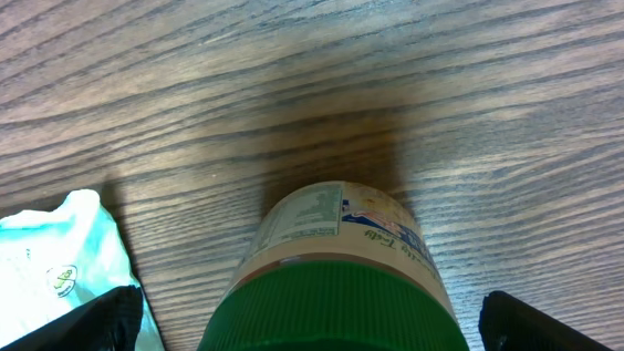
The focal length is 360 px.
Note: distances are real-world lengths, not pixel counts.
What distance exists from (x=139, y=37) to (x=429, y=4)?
0.338 ft

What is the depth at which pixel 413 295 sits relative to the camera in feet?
0.261

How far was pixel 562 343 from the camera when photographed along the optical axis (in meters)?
0.065

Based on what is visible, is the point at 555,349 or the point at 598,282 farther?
the point at 598,282

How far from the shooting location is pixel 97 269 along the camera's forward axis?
0.468 feet

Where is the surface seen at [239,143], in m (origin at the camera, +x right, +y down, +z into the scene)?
(-0.028, -0.012, 0.139)

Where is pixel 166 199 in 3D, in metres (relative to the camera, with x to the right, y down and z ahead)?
(-0.060, 0.010, 0.149)

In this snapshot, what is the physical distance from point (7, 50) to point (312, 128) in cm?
12.1

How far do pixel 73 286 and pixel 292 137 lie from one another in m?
0.100

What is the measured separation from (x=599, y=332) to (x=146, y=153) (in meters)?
0.200

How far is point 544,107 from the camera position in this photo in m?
0.125

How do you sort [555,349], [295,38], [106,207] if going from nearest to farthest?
[555,349] < [295,38] < [106,207]

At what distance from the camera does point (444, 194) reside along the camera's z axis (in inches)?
5.40

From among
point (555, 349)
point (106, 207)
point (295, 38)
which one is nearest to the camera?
point (555, 349)

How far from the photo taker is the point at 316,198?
0.389ft

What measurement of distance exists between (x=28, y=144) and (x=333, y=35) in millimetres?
132

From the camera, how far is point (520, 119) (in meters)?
0.127

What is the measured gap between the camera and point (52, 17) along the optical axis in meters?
0.131

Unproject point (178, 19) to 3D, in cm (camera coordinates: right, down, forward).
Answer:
(-4.8, -5.6, 12.8)

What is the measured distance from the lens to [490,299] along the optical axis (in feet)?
0.302

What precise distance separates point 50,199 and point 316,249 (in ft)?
0.434
